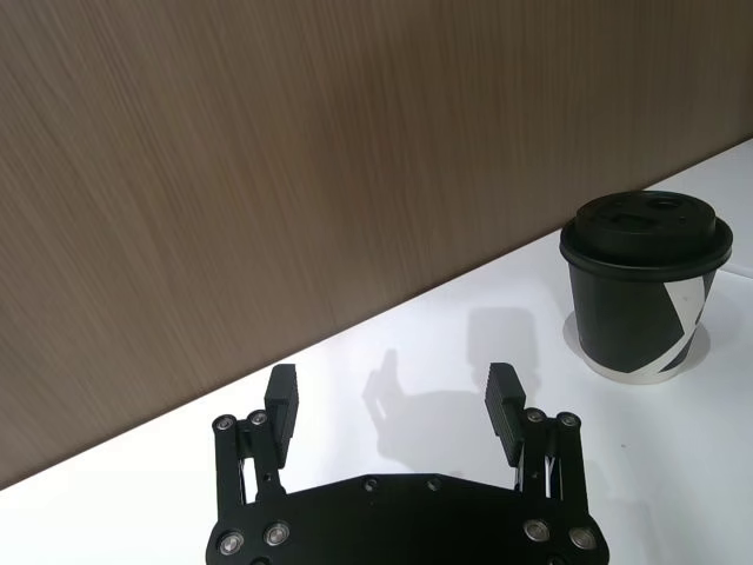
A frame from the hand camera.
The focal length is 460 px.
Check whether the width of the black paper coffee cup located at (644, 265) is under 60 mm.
no
